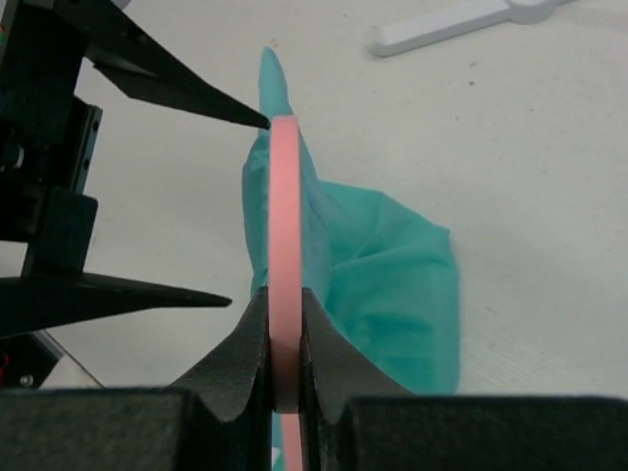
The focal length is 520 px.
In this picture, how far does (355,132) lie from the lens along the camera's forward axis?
59.1cm

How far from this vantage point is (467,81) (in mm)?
577

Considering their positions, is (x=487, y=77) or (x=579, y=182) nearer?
(x=579, y=182)

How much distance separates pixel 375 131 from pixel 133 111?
34.7 centimetres

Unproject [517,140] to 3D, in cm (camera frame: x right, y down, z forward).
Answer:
(20.7, -9.7, 53.2)

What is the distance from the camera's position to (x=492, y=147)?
536 mm

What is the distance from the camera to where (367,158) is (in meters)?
0.573

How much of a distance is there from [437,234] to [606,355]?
0.173 m

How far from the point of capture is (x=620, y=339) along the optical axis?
1.429 ft

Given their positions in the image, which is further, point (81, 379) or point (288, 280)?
point (81, 379)

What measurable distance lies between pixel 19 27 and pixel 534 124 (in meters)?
0.488

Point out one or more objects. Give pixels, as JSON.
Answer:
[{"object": "hanger", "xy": [285, 202]}]

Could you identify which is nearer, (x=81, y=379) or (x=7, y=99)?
(x=7, y=99)

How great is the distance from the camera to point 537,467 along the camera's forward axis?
0.032 m

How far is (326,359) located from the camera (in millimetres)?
93

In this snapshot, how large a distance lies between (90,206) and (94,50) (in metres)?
0.072

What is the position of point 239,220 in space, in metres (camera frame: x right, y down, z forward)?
(-0.085, -0.017, 0.587)

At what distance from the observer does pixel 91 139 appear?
23.6 cm
